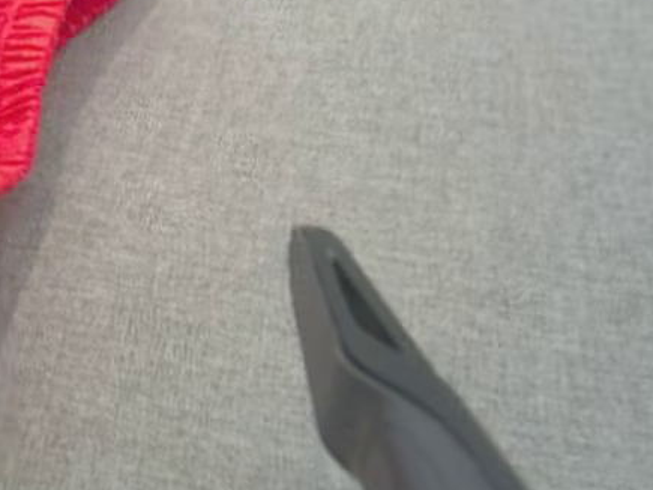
Give the depth of the point at x=117, y=93 relative to the camera. Report lengths in inches. 8.0 inches.
depth of the point at x=42, y=3
Report lengths in inches. 6.9 inches.
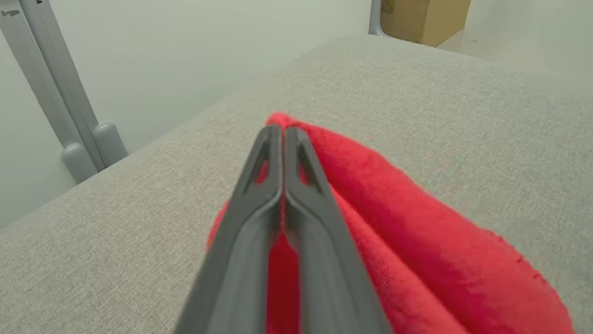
Give the depth of the point at x=152, y=133 relative to the camera. Report lengths in inches. 27.3 inches.
depth of the point at x=292, y=7
Report lengths in inches. 33.6 inches.
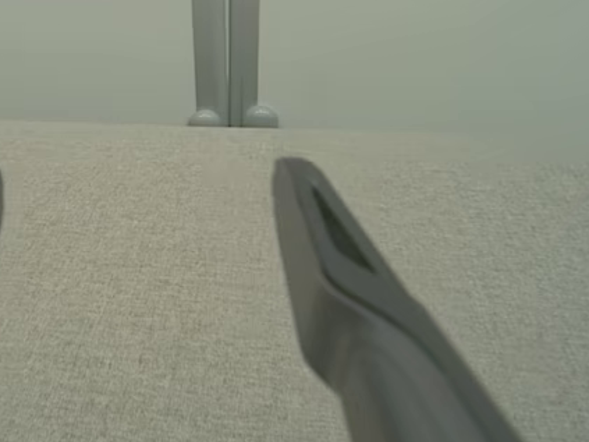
Give the depth of the point at x=102, y=145 relative to the camera. Report lengths in inches. 17.0 inches.
depth of the point at x=508, y=151
Report lengths in inches. 17.7 inches.
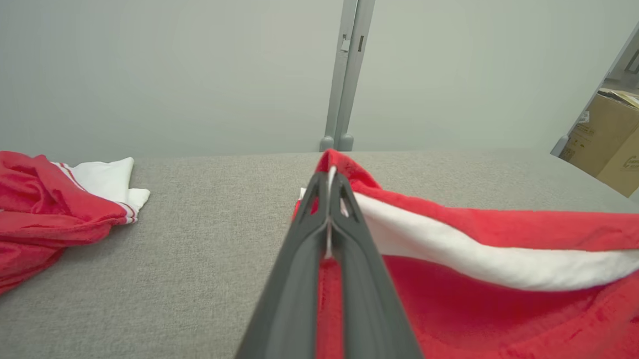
Give the depth of the point at x=175, y=255 relative to the camera. Report lengths in inches. 9.1 inches.
depth of the point at x=102, y=350
Report lengths in inches. 6.7 inches.
